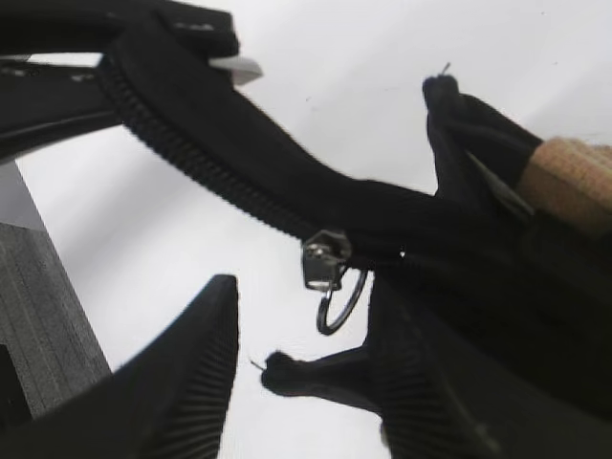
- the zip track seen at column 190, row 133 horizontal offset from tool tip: Left 2.2 cm.
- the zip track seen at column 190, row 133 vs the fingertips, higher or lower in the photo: Higher.
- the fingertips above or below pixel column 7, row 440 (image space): Above.
